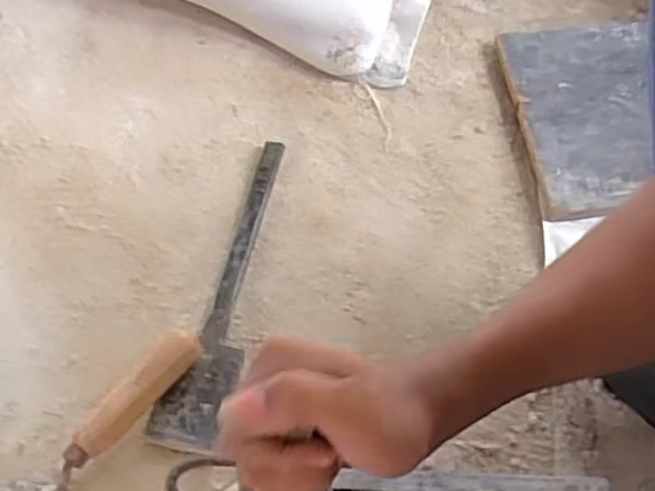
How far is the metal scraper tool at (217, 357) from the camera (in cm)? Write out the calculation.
Opposite edges: (283, 145), (170, 449)
Physical span parallel to the image plane ≈ 30.6 cm
Apparent span = sqrt((283 - 170)^2 + (449 - 145)^2) = 324 px
Focal length ≈ 740 px
Depth = focal length * physical span / apparent span = 740 * 30.6 / 324 = 69.9 cm
